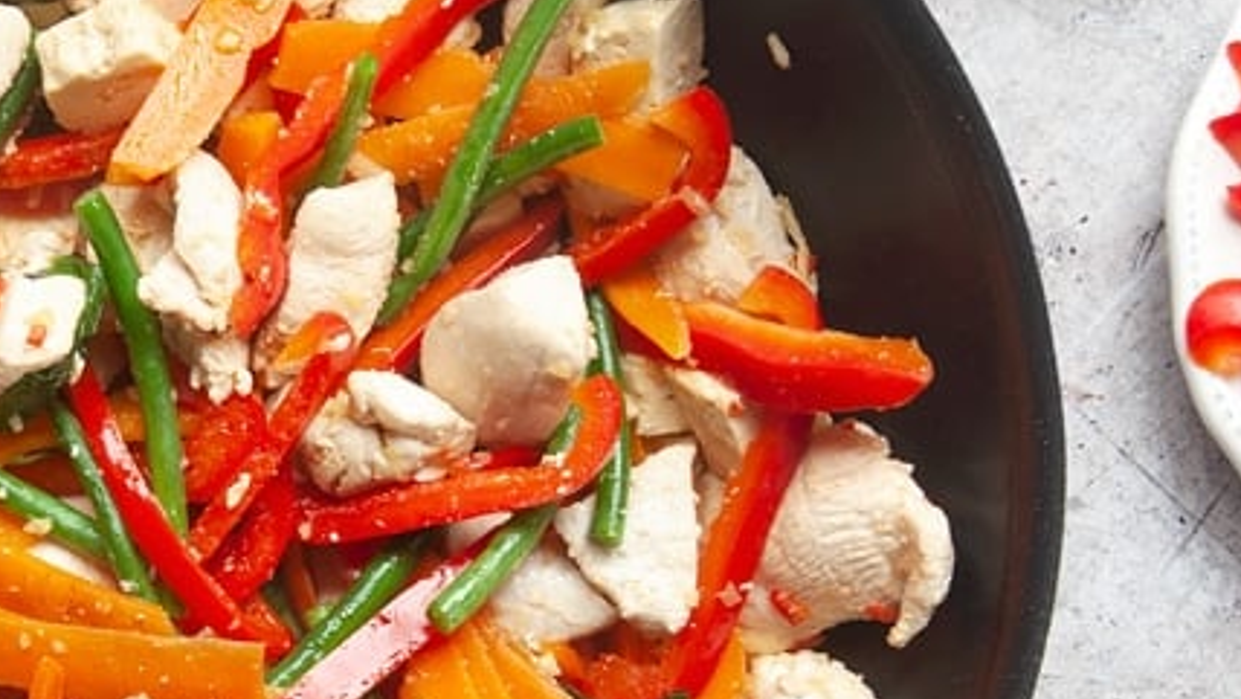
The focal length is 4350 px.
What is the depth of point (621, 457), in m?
0.87
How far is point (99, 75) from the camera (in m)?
0.87
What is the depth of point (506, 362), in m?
0.86
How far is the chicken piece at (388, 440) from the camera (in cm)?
86.4
